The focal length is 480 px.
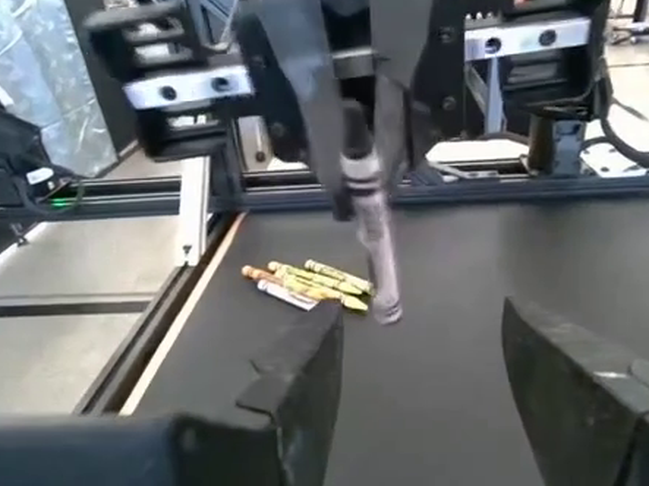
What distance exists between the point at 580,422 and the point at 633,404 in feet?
0.044

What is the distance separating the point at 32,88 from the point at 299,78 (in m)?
2.817

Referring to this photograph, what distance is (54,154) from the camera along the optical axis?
2624 millimetres

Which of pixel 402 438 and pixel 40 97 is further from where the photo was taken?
pixel 40 97

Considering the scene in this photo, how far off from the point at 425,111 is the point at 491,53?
0.035 metres

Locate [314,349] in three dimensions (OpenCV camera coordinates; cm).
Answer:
(-0.1, 1.8, 7.9)

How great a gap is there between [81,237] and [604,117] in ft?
7.906

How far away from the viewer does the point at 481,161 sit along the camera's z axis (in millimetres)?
533

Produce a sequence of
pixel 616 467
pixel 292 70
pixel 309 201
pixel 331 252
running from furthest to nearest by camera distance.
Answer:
pixel 309 201 > pixel 331 252 > pixel 292 70 > pixel 616 467

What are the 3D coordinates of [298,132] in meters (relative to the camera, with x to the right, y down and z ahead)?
(-0.009, -0.040, 0.176)

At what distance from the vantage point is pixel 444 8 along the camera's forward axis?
15.1cm

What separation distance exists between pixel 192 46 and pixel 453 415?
0.227 meters

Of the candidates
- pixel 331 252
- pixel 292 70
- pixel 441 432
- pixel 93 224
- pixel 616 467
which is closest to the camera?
pixel 616 467

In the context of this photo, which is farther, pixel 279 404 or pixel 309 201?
pixel 309 201

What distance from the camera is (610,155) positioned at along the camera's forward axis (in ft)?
1.590

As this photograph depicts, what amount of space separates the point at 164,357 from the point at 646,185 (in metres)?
0.478

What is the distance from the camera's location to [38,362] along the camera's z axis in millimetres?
1617

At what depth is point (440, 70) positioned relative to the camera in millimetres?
164

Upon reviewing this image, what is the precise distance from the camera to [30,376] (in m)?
1.566

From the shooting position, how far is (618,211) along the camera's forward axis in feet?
1.435

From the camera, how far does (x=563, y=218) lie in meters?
0.440

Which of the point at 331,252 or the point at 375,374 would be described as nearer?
the point at 375,374

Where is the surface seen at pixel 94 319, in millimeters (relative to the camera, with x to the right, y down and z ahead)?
(-808, 274, 1790)
